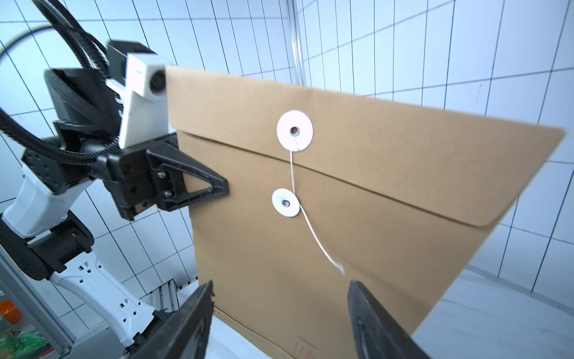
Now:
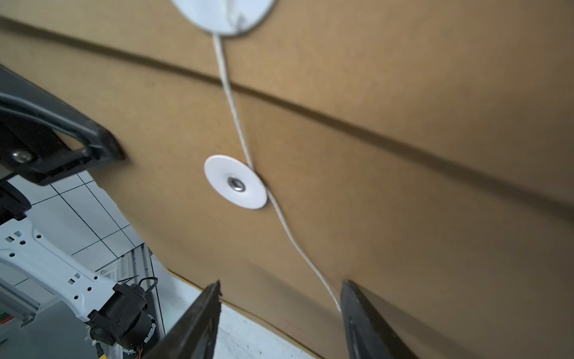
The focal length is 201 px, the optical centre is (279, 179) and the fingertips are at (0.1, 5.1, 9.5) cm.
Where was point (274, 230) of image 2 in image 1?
[302, 231]
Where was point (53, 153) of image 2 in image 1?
[182, 193]
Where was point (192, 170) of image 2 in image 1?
[264, 198]
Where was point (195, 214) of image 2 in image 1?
[252, 229]
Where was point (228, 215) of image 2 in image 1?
[275, 225]
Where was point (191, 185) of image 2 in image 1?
[260, 207]
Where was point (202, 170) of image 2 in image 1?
[270, 196]
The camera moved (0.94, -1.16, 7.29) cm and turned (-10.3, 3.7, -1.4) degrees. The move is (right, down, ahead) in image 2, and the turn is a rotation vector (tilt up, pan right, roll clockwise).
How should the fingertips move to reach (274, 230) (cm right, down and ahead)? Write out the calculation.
In image 1: (302, 231)
Lens distortion: small, but non-square pixels can throw off triangulation
Estimated depth: about 8.7 cm
Right of the camera = (x - centre x) * depth / focal length = (274 - 279) * 8.7 / 201 = -0.2 cm
Down from the camera = (y - centre y) * depth / focal length = (230 - 179) * 8.7 / 201 = 2.2 cm
From the fingertips = (right, down, depth) - fingertips = (-0.2, 2.2, 8.7) - (0.1, 5.1, 9.5) = (-0.3, -2.9, -0.8) cm
Between the fingers? no
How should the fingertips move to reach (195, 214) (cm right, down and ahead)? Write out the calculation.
In image 1: (252, 229)
Lens distortion: small
Without the rotation = (252, 229) rotated by (10.3, -3.7, 1.4) degrees = (239, 191)
Shift in x = 239 - 195 = 44 px
Pixels from centre = 239 - 279 = -40 px
Depth = (focal length * move right - pixels from centre * move ahead) / shift = (201 * 0.94 - (-40) * 7.29) / 44 = (188.94 - (-291.6)) / 44 = 480.54 / 44 = 10.9 cm
Right of the camera: about -4.6 cm
Down from the camera: about 1.7 cm
From the fingertips = (right, down, depth) - fingertips = (-4.6, 1.7, 10.9) - (0.1, 5.1, 9.5) = (-4.7, -3.4, 1.4) cm
Between the fingers? no
